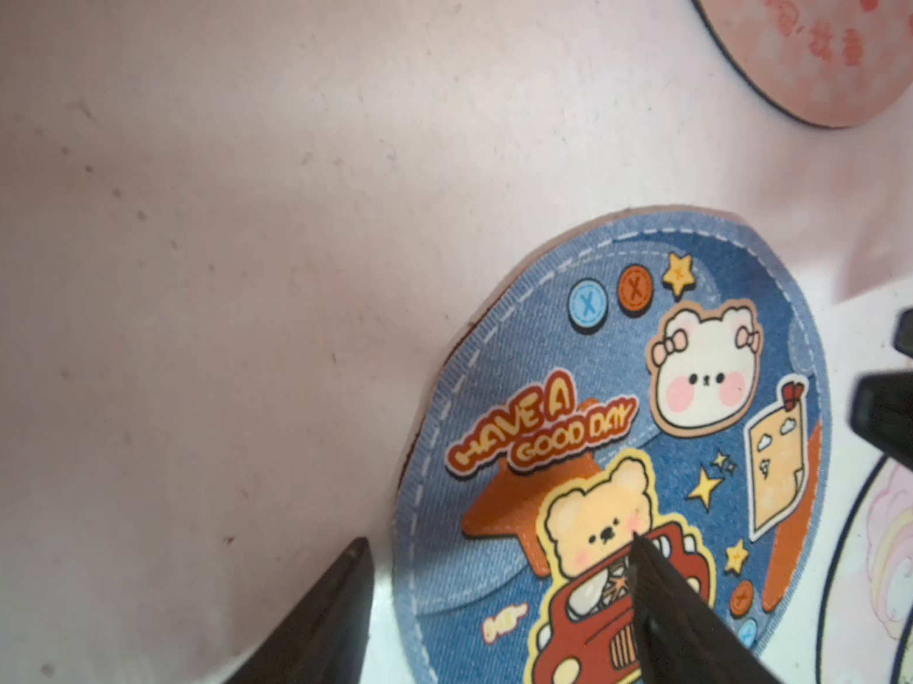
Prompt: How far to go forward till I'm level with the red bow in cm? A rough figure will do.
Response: 7 cm

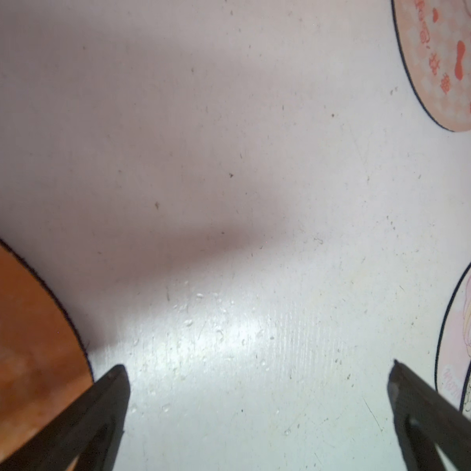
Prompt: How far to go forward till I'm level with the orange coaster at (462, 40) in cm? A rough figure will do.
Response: 18 cm

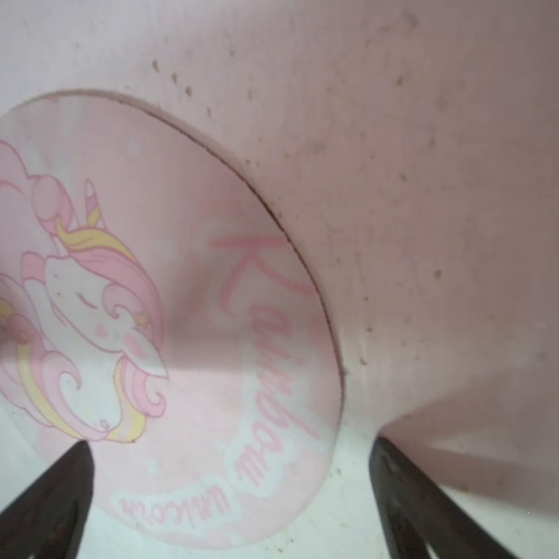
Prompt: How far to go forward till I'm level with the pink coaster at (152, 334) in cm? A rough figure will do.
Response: 3 cm

